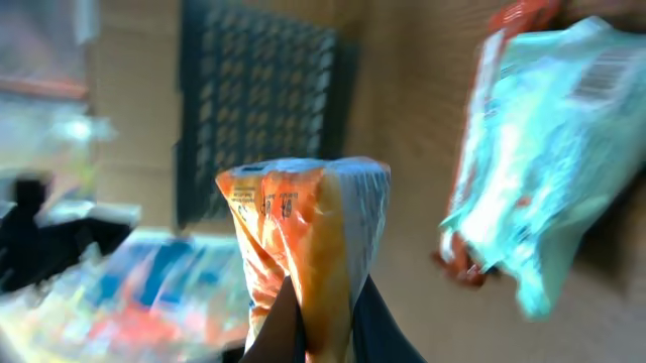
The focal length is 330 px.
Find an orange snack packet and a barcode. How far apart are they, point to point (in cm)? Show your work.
Orange snack packet: pixel (308, 203), depth ≈ 7.0 cm
Barcode: pixel (604, 76), depth ≈ 12.3 cm
Difference across the image ≈ 11.9 cm
Depth difference = 12.3 - 7.0 = 5.3 cm
Distance = sqrt(difference across the image^2 + depth difference^2) = sqrt(11.9^2 + 5.3^2) = 13.0 cm
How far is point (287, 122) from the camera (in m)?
0.558
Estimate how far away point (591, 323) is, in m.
0.143
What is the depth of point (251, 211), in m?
0.083
